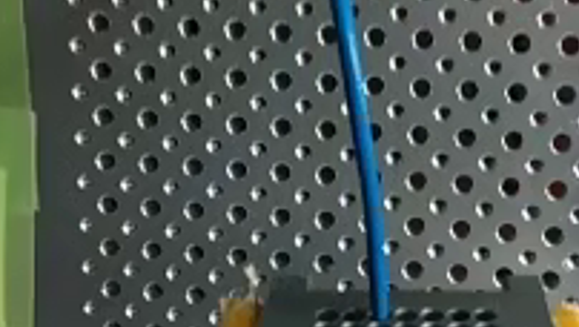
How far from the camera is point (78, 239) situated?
0.411 metres

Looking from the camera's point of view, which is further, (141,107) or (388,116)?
(141,107)

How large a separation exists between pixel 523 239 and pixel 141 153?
173 mm

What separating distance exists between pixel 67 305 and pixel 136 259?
0.043 meters

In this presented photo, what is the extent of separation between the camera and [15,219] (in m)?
0.417

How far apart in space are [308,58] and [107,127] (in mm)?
96

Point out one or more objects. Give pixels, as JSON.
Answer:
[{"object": "cable", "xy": [351, 98]}]

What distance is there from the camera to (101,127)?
0.398 metres

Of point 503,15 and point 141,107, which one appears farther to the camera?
point 141,107

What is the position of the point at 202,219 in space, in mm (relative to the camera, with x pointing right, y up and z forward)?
(-39, -25, 396)

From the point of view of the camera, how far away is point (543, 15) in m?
0.346

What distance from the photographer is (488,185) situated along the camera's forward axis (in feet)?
1.188

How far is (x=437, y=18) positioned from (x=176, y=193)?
0.458 feet

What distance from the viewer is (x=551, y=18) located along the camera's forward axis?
0.346 metres

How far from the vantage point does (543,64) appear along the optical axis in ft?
1.151

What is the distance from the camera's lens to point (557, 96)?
353mm

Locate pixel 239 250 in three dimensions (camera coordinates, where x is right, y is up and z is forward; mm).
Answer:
(-23, -40, 397)
